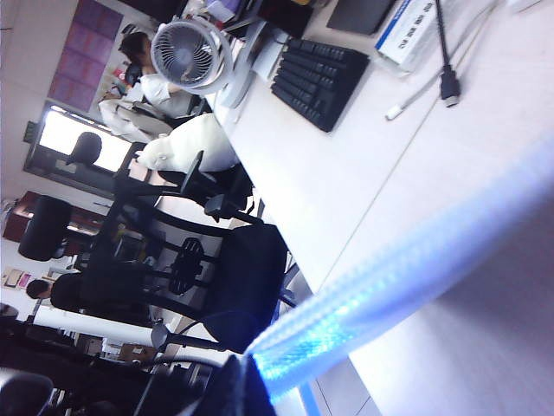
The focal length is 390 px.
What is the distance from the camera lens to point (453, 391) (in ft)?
1.08

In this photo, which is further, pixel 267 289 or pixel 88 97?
pixel 88 97

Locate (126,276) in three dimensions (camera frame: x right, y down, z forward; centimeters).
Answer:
(-71.3, 31.8, 181.6)

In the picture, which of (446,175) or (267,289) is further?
(267,289)

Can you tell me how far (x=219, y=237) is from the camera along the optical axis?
198.3cm

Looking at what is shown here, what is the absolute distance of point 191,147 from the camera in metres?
2.01

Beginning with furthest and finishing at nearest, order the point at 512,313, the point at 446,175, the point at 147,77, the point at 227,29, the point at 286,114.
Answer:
the point at 147,77 > the point at 227,29 > the point at 286,114 > the point at 446,175 > the point at 512,313

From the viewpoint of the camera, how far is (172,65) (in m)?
1.21

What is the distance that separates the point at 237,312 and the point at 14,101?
17.452ft

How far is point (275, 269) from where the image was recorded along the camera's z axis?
1.57m

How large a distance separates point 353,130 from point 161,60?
2.716 ft

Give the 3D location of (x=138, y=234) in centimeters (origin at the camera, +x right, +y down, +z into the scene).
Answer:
(-67.9, 13.1, 187.4)

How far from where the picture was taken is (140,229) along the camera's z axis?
1862mm

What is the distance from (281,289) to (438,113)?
48.12 inches

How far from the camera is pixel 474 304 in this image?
33.7 centimetres

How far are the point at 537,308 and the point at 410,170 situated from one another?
212 mm

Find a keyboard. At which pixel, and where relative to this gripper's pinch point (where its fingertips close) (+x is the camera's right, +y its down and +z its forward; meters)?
(317, 74), offset (0.073, -0.279, 0.623)

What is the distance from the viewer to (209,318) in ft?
5.81
